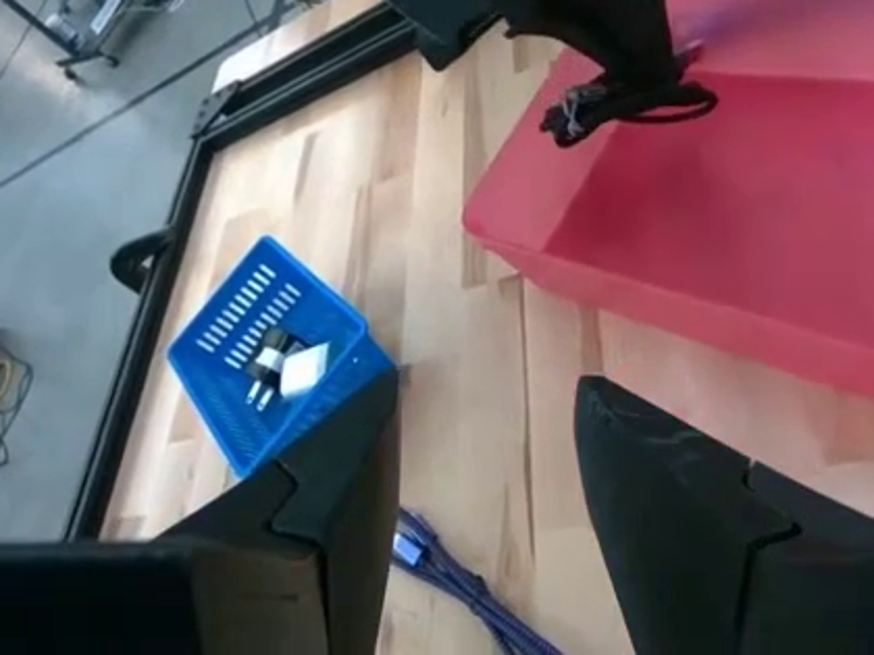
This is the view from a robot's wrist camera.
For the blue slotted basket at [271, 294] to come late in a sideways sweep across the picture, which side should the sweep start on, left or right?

right

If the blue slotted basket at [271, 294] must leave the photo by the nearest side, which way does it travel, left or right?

left

